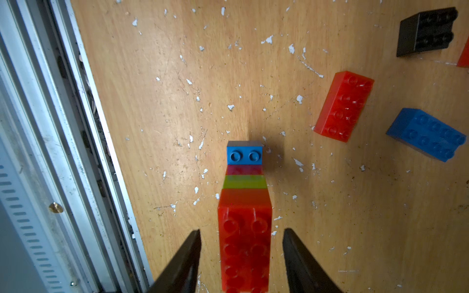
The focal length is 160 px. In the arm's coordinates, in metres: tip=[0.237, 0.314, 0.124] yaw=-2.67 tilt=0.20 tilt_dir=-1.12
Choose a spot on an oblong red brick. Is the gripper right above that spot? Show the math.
Oblong red brick: at (245, 228)
Going straight down, the gripper lands at: (238, 238)
Error right in the image ≈ 0.004 m
Error up in the image ≈ 0.007 m
Image right, in the arm's axes = (cos(yaw), sin(yaw)) = (cos(-2.67), sin(-2.67)) = (-0.891, -0.454)
Image up, in the arm's axes = (-sin(yaw), cos(yaw)) = (0.454, -0.891)
Move = error right × image right + error up × image up = 0.004 × (-0.891, -0.454) + 0.007 × (0.454, -0.891) = (0.000, -0.008) m
New position = tip + move = (0.237, 0.314) + (0.000, -0.008) = (0.237, 0.306) m
Length of the move = √(0.000² + (-0.008)²) = 0.008 m
Lined up (within 0.02 m)? 0.008 < 0.02, so yes
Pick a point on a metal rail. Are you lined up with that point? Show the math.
Metal rail: at (76, 127)
Going straight down, the gripper lands at: (238, 238)
Error right in the image ≈ -0.208 m
Error up in the image ≈ 0.037 m
Image right, in the arm's axes = (cos(yaw), sin(yaw)) = (cos(-2.67), sin(-2.67)) = (-0.891, -0.454)
Image up, in the arm's axes = (-sin(yaw), cos(yaw)) = (0.454, -0.891)
Move = error right × image right + error up × image up = -0.208 × (-0.891, -0.454) + 0.037 × (0.454, -0.891) = (0.202, 0.061) m
New position = tip + move = (0.237, 0.314) + (0.202, 0.061) = (0.439, 0.375) m
Length of the move = √(0.202² + 0.061²) = 0.211 m
Lined up (within 0.02 m)? 0.211 ≥ 0.02, so no
